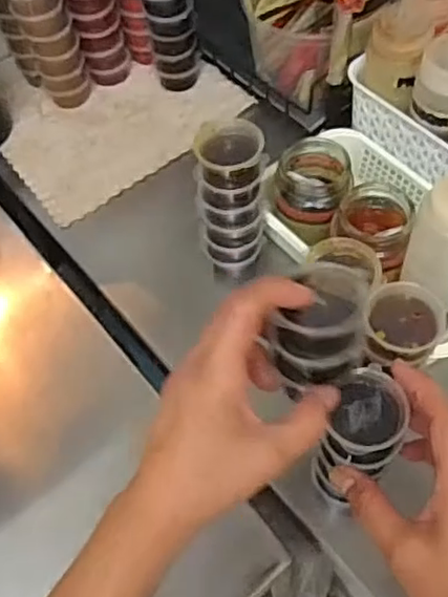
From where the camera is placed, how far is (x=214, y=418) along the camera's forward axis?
32.4 cm

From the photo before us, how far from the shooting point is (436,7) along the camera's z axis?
1.749ft

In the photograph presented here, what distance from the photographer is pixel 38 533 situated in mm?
499

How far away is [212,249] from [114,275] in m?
0.25

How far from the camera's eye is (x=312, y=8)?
61.4 centimetres

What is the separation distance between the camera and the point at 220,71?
745mm

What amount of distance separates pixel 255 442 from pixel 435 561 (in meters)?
0.12

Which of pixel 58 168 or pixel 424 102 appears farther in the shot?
pixel 58 168

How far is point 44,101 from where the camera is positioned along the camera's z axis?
0.74 meters

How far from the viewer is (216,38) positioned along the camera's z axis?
0.83 m

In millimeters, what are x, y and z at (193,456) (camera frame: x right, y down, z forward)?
(-15, 78, 323)

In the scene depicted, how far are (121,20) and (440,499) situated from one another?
591mm

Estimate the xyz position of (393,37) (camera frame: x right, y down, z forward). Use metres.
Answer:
(0.135, -0.208, 0.526)

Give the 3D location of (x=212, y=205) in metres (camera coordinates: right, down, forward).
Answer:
(-0.009, -0.075, 0.527)

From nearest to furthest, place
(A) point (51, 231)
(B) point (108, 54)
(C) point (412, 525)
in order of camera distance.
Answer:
1. (C) point (412, 525)
2. (A) point (51, 231)
3. (B) point (108, 54)

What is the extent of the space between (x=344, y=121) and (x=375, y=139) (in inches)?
1.85

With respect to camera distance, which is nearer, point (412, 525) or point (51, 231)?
point (412, 525)

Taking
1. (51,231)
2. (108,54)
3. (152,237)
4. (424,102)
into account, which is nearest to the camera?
(424,102)

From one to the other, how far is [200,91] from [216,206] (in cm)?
25.7

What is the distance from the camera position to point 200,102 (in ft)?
2.33

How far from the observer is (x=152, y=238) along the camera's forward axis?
811mm

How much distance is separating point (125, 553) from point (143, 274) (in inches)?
20.57

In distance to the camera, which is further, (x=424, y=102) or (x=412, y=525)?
(x=424, y=102)
